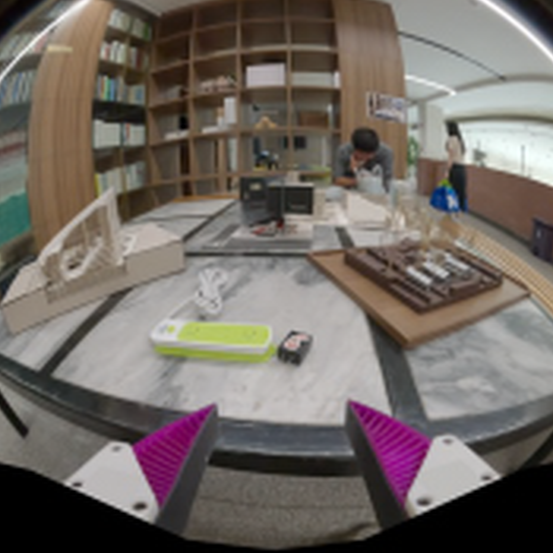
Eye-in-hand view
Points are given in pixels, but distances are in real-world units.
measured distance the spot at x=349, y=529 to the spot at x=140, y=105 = 3.81 metres
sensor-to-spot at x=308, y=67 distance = 2.80 metres
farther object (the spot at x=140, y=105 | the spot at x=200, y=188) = the spot at x=200, y=188
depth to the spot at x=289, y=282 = 0.65 metres
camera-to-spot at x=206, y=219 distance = 1.32 metres
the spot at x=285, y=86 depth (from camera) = 2.51 metres
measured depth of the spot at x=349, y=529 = 0.45 metres
